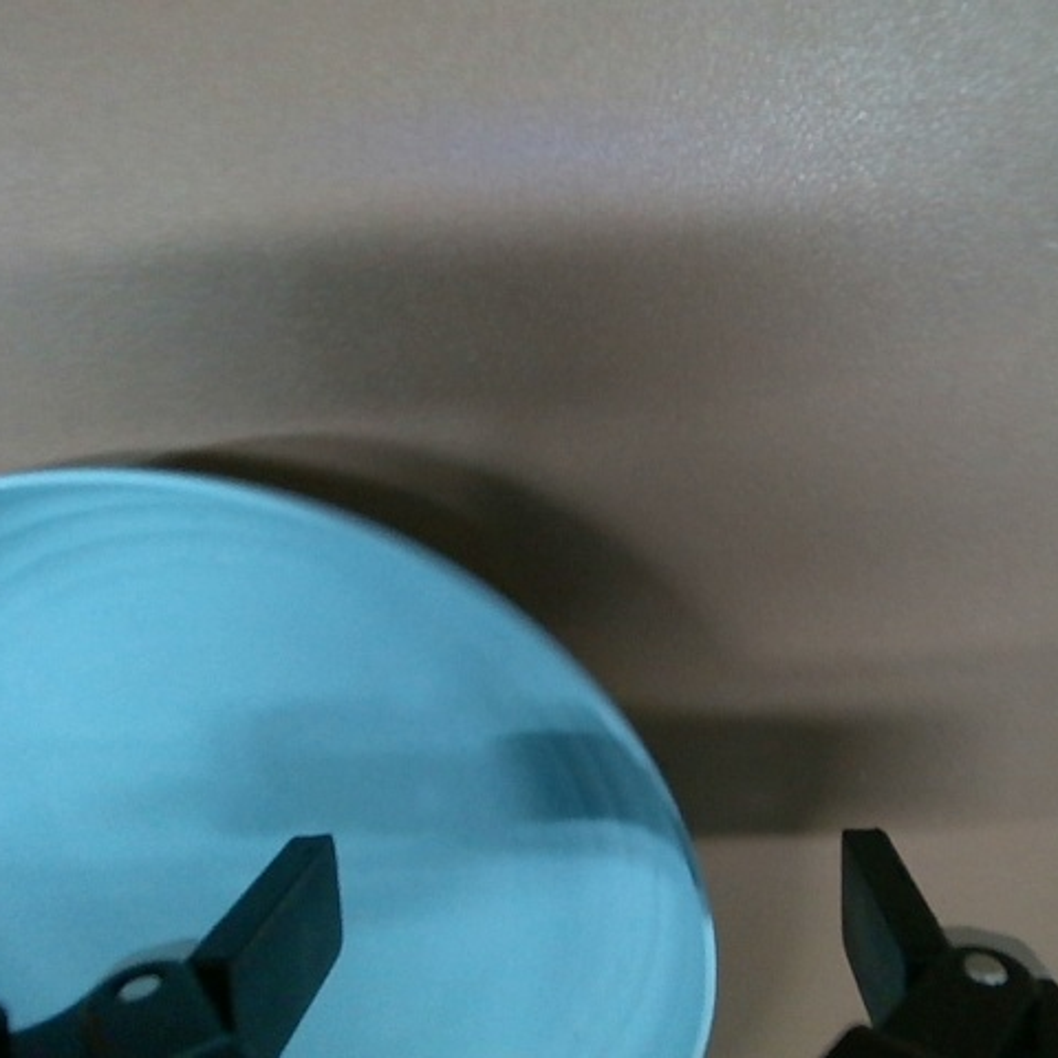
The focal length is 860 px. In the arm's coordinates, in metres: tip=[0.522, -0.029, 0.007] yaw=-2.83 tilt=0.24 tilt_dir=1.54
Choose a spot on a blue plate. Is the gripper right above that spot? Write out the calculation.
Blue plate: at (270, 750)
Going straight down, the gripper lands at: (599, 810)
Offset right in the picture ≈ -0.069 m
Offset up in the picture ≈ 0.011 m
Picture right, in the arm's axes = (cos(yaw), sin(yaw)) = (cos(-2.83), sin(-2.83)) = (-0.952, -0.307)
Picture up, in the arm's axes = (-sin(yaw), cos(yaw)) = (0.307, -0.952)
Move = offset right · picture right + offset up · picture up = -0.069 · (-0.952, -0.307) + 0.011 · (0.307, -0.952) = (0.069, 0.011) m
New position = tip + move = (0.522, -0.029) + (0.069, 0.011) = (0.591, -0.018) m
Length of the move = √(0.069² + 0.011²) = 0.070 m
Lined up (within 0.02 m)? 0.070 ≥ 0.02, so no
